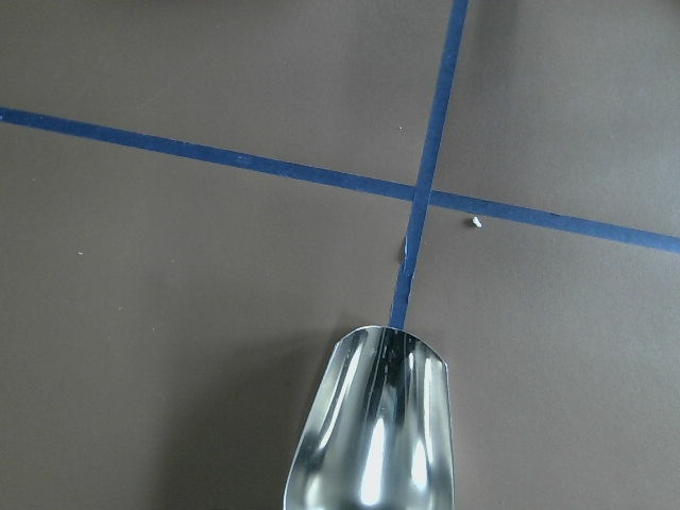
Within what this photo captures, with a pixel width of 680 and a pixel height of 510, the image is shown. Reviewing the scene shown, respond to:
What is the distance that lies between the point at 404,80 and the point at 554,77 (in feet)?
0.33

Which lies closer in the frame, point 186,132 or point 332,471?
point 332,471

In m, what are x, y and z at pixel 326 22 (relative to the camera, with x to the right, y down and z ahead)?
(-0.010, -0.154, 0.328)

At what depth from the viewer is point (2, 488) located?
0.32 metres

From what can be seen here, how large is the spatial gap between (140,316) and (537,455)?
0.896 feet

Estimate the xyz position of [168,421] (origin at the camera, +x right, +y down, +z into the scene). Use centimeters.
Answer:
(-11.3, 11.0, 32.0)

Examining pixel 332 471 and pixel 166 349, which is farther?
pixel 166 349

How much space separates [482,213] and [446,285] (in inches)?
2.09

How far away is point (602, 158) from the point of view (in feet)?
1.06

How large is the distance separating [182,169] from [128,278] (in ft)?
0.27

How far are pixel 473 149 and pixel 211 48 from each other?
0.19m

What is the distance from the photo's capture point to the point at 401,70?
0.33m

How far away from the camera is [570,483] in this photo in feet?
1.04

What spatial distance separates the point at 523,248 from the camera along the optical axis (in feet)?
1.05

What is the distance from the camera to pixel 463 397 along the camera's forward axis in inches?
12.53

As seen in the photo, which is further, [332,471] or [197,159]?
[197,159]

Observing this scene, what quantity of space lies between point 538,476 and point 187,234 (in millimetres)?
277

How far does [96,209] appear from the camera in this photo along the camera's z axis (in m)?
0.33

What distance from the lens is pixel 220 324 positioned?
0.32 m

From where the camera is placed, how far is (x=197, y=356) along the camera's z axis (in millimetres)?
322

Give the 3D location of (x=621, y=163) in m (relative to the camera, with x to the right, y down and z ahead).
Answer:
(0.184, -0.059, 0.322)
